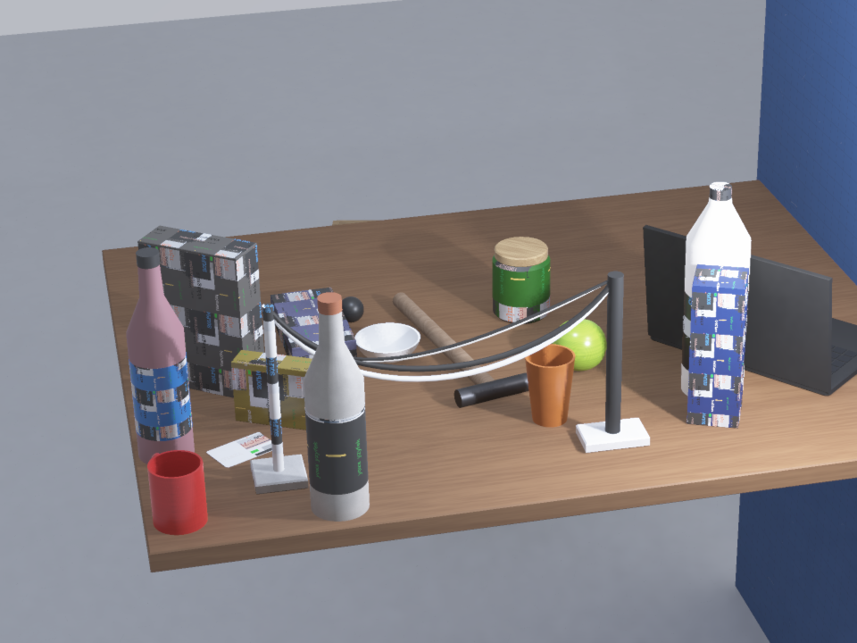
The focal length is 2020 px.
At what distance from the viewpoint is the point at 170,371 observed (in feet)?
8.74

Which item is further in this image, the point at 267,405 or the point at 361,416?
the point at 267,405

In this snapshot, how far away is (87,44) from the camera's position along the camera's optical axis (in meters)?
6.95

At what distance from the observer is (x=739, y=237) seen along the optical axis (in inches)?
108.17

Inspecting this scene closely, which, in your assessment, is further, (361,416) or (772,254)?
(772,254)

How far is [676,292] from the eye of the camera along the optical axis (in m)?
2.94

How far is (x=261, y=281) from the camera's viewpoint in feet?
10.60

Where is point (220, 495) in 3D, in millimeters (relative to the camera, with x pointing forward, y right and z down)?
(2655, -273, 228)

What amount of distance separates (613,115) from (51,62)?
1.94m

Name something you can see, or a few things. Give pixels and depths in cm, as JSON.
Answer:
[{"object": "box", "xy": [717, 345], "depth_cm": 272.7}]

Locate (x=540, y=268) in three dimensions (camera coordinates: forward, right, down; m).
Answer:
(3.037, 0.168, -0.080)

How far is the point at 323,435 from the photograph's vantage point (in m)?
2.54

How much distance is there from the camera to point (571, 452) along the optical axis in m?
2.73

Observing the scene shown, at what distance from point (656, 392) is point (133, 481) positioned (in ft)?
5.85

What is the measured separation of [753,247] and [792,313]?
497mm

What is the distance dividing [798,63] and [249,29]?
3.98 m

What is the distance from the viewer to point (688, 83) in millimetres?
6460

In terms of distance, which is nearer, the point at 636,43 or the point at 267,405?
the point at 267,405
